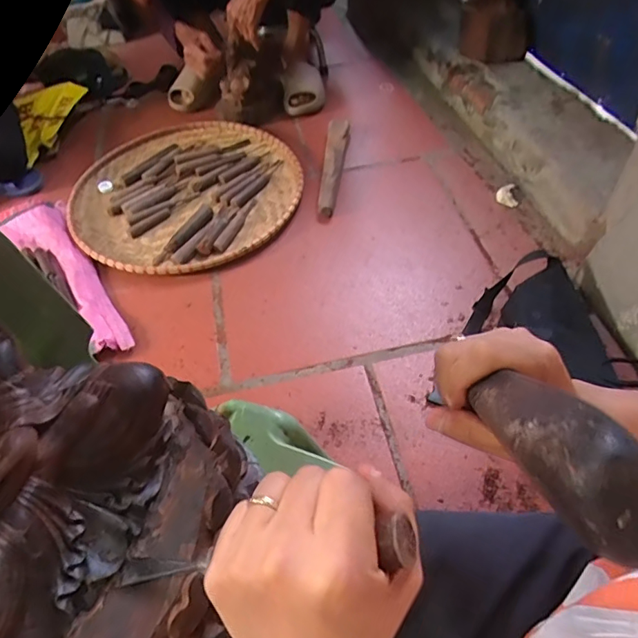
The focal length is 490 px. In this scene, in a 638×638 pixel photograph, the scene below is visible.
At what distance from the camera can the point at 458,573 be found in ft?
1.277

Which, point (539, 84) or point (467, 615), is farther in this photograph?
point (539, 84)

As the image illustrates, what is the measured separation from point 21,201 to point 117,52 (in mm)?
577

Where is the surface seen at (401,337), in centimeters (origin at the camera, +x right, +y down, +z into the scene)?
(13.6, 3.0, 80.8)

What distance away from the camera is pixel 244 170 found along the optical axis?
1.061 meters

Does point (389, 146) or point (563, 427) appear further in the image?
point (389, 146)

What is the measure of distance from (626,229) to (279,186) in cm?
63.5

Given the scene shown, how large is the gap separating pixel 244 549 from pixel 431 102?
1106mm

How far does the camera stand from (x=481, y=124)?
1.036 metres

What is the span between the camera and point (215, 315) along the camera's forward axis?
0.855 metres

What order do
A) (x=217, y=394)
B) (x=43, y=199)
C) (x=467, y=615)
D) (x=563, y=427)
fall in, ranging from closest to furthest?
(x=563, y=427), (x=467, y=615), (x=217, y=394), (x=43, y=199)

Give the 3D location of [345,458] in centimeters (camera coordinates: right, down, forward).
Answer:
(3.7, 19.5, 69.0)

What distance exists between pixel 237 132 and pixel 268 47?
0.732 feet

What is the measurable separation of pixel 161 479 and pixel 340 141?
91.1 centimetres

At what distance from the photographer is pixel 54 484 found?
27.1 centimetres

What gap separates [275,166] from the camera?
1.069 m

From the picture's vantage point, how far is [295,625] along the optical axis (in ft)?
0.614

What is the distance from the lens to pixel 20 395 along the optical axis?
268 mm

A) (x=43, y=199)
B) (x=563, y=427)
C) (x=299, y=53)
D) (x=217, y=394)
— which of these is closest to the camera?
(x=563, y=427)

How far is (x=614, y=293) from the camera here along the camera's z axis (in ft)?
2.454

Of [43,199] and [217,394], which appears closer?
[217,394]

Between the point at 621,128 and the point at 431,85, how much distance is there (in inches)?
17.24

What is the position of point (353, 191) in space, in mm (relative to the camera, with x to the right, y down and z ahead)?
(71, -261, 1006)
